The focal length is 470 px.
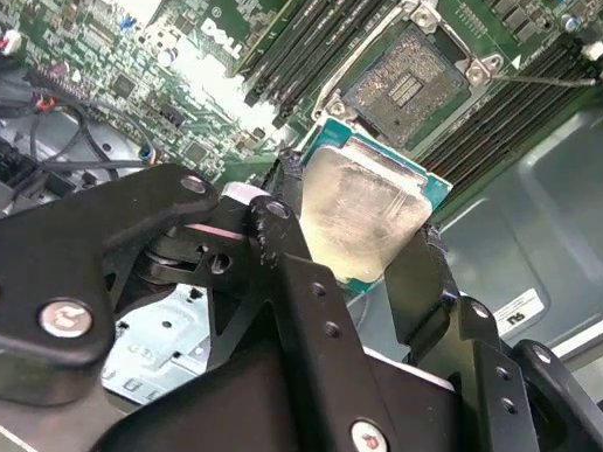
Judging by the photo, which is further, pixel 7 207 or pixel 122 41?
pixel 122 41

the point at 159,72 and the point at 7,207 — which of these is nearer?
the point at 7,207

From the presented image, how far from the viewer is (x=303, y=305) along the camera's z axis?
0.080 meters

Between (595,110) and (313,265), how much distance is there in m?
0.268

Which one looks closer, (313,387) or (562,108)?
(313,387)

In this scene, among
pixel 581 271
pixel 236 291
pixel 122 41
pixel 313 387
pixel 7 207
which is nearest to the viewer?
pixel 313 387

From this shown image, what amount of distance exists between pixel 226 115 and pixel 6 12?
0.436ft

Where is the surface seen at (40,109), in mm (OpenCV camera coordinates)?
(-160, -72, 293)

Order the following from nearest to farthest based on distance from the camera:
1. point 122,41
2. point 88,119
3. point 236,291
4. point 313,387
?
point 313,387 < point 236,291 < point 122,41 < point 88,119

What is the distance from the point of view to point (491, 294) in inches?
10.02

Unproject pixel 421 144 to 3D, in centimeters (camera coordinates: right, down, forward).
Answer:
(7.8, -5.3, 30.0)

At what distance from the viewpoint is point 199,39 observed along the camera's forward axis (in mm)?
275

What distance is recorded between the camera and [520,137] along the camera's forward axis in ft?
0.958

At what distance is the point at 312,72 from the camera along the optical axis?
0.918ft

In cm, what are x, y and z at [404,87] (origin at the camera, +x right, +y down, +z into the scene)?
(6.2, -8.4, 27.9)

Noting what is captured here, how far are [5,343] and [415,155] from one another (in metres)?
0.280

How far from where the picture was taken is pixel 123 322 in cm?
29.4

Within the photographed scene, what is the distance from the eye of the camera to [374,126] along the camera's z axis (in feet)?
0.962

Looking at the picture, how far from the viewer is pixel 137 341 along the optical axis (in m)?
0.300

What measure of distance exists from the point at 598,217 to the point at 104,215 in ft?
0.774

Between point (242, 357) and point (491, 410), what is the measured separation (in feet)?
0.145

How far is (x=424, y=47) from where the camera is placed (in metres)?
0.267

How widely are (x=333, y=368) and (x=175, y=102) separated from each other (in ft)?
0.858
